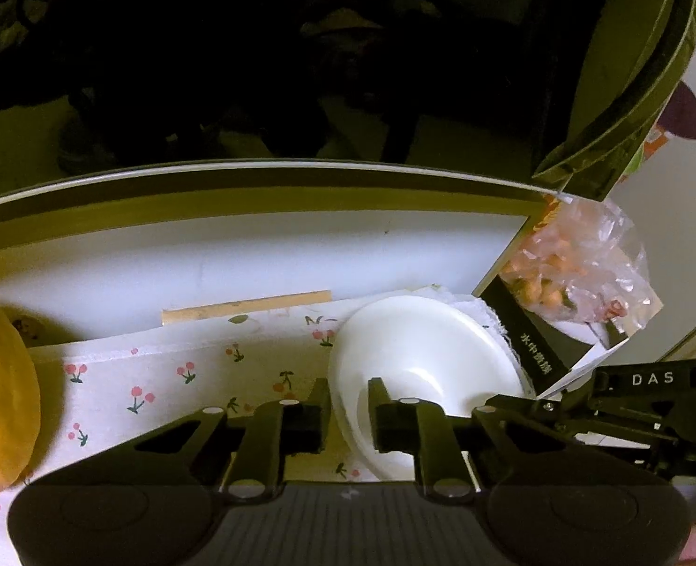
Q1. I need the actual distance from the point at (149, 225) to the glossy white ceramic bowl at (422, 356), not the on-screen one. [mm] Just the number. If it isn't there, say "not visible".
A1. 167

Q2. distance camera the point at (223, 152)
[mm] Just the number.
A2. 100

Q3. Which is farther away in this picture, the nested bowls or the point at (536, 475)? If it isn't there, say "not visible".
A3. not visible

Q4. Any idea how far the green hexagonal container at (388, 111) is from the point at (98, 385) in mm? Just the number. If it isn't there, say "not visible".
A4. not visible

Q5. Locate the black printed carton with one point. If it isn't there, say "not visible".
A5. (533, 356)

Q6. Camera distance of the point at (312, 330) in mm? Just the number.
A6. 206

